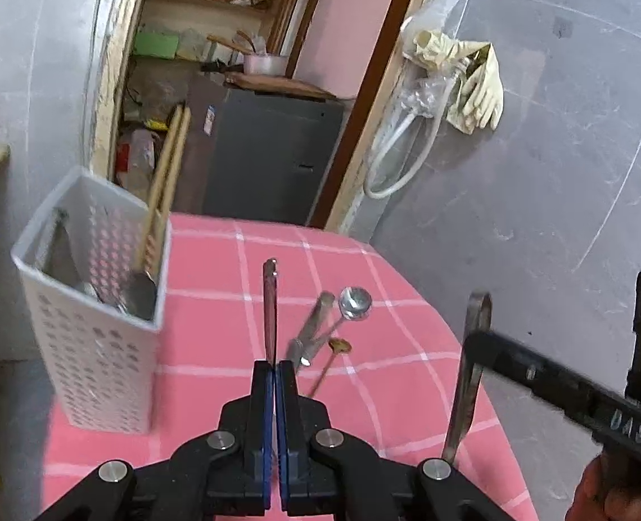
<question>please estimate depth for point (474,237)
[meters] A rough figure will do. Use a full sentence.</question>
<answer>The estimated depth of point (474,237) from the camera is 0.82 m.</answer>
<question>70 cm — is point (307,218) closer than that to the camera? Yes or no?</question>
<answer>no</answer>
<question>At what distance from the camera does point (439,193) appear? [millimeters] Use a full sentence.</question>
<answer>In this image, the depth of point (439,193) is roughly 909 mm.</answer>
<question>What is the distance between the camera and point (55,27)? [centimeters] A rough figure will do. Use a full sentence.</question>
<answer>Relative to the camera, point (55,27) sits at a depth of 41 cm.</answer>
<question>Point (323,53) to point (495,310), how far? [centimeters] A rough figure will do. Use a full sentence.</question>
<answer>From point (323,53) to point (495,310) it is 135 cm.</answer>
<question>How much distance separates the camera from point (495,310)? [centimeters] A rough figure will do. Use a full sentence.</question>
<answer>The depth of point (495,310) is 75 cm.</answer>
